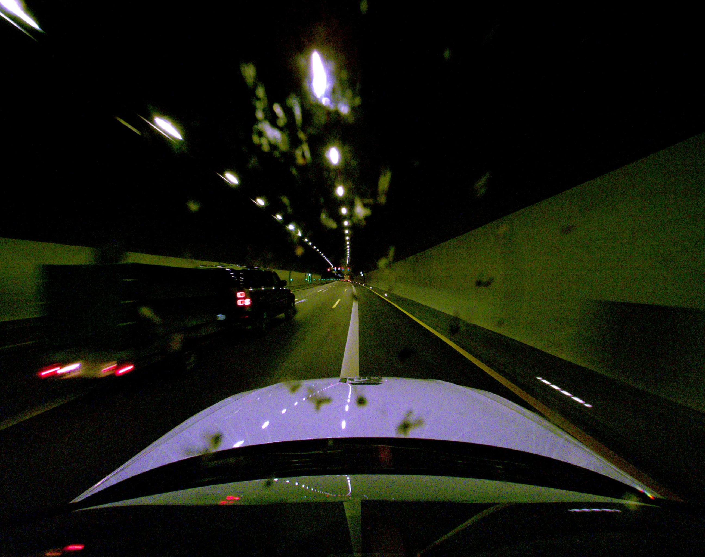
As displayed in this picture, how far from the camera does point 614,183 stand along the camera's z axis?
12.5 feet

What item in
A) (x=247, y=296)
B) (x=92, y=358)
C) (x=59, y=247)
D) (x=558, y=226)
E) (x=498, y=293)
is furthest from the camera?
(x=59, y=247)

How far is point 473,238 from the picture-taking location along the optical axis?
851 cm

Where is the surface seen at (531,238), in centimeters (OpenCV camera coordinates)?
(386, -85, 586)

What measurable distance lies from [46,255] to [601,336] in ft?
59.3

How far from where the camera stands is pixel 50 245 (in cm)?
1090

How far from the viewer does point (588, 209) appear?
14.2 ft

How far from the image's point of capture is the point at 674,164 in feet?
10.1

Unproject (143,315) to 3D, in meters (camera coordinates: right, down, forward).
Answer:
(-3.00, 0.54, 3.69)

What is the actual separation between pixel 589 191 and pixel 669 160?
42.9 inches

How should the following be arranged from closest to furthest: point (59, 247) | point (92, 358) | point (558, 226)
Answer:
point (92, 358) → point (558, 226) → point (59, 247)

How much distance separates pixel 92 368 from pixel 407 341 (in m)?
5.28

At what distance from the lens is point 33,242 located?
10.3 metres

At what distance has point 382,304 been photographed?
14.8 meters

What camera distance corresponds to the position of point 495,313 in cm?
738

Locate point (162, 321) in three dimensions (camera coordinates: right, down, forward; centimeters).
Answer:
(-296, 66, 401)

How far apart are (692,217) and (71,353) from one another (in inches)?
274

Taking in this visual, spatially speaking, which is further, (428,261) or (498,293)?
(428,261)

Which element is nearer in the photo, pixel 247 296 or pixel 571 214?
pixel 571 214

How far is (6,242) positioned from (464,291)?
1669 centimetres

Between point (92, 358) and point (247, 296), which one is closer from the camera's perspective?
point (92, 358)

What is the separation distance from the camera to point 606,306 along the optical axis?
4.14 metres

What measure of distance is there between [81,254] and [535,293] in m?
17.9
